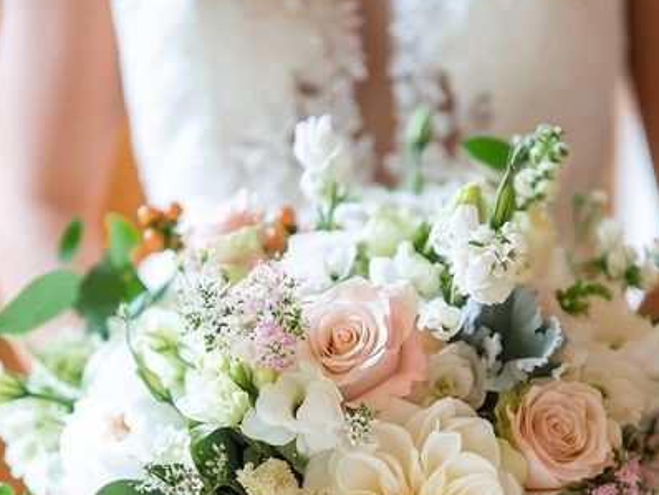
Prompt: Could you estimate how far the white rose located at (x=110, y=427) is from the camera? Roughly is fine.
Response: 82 cm

Prompt: Range to the blush pink rose located at (x=366, y=341)? Roughly is fine.
Response: 78 cm

Prompt: Can you tell me whether the surface at (x=226, y=48) or the surface at (x=353, y=245) is closer to the camera?
Response: The surface at (x=353, y=245)

Prompt: Please report the distance between the lens and the surface at (x=437, y=293). Roughly is fine.
Response: 84 cm

Prompt: What's the distance to the surface at (x=154, y=45) from the camera position? Roughly is fine.
Response: 121 cm

